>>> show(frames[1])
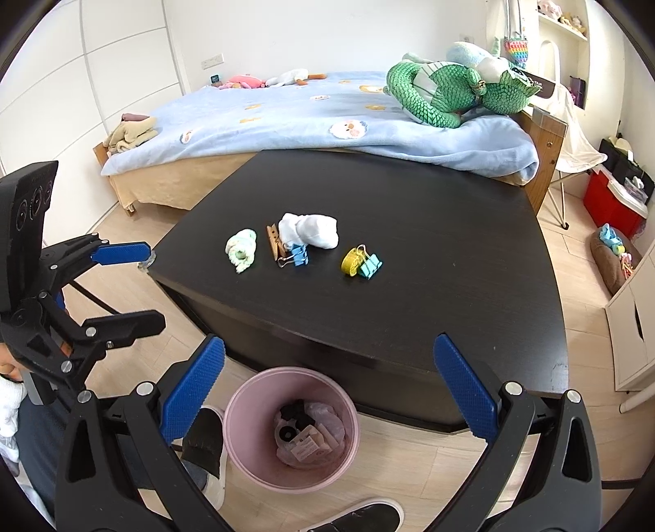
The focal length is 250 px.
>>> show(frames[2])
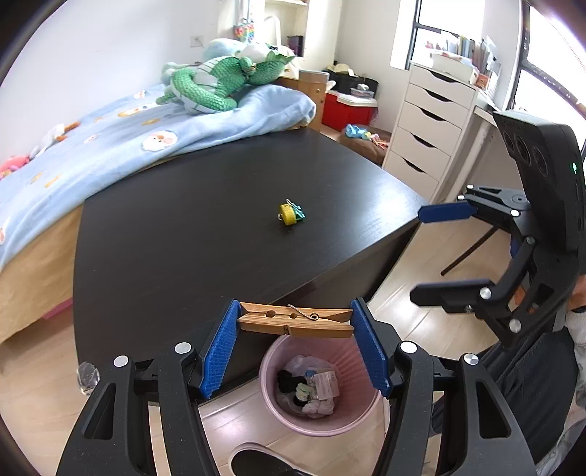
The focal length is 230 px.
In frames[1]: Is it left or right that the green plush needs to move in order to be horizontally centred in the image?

Left

